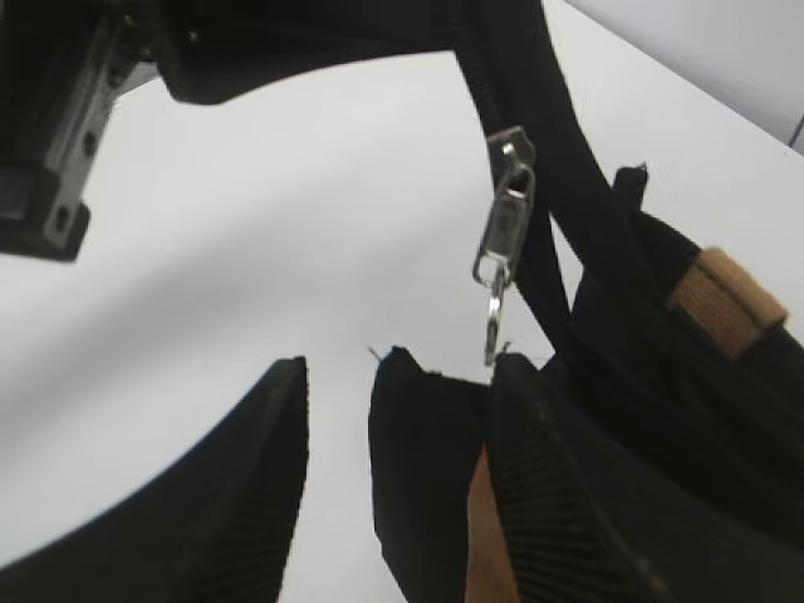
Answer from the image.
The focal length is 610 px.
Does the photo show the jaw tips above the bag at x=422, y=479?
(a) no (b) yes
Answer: b
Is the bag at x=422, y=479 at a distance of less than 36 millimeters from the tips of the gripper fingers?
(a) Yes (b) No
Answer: b
